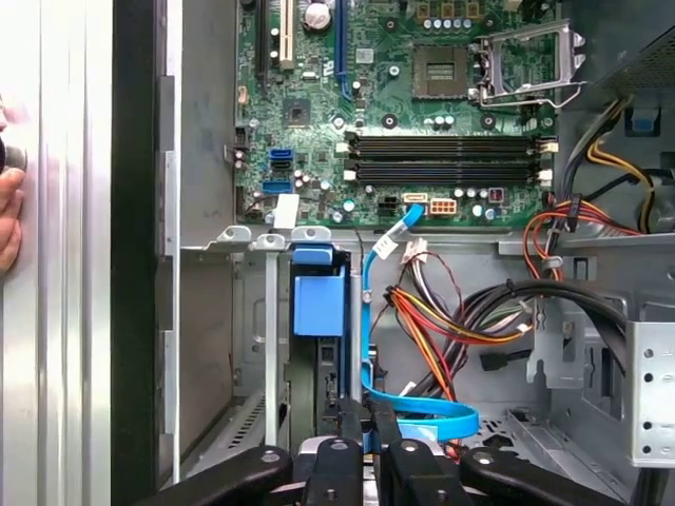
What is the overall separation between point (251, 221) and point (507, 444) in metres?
0.245

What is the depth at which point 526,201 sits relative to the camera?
1.040 ft

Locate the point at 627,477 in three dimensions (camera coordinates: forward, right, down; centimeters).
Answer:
(23.0, 16.1, 12.2)

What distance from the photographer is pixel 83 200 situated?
0.352 meters

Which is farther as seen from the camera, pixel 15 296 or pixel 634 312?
pixel 15 296

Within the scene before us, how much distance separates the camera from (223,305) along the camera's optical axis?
316 millimetres

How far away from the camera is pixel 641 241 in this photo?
208mm

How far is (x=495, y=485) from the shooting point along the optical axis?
0.326 ft

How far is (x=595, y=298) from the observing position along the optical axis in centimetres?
23.6

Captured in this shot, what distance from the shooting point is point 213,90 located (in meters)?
0.287

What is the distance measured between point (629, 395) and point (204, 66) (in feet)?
0.967

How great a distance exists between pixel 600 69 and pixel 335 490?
0.999 ft

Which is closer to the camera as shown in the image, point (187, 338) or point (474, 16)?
point (187, 338)

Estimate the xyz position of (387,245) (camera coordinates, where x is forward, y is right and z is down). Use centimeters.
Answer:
(27.3, 3.3, -0.9)

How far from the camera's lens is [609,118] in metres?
0.297

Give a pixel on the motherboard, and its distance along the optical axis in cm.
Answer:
[422, 106], 32.1 cm

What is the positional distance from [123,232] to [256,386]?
20.7 centimetres

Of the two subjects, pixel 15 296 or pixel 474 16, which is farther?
pixel 15 296
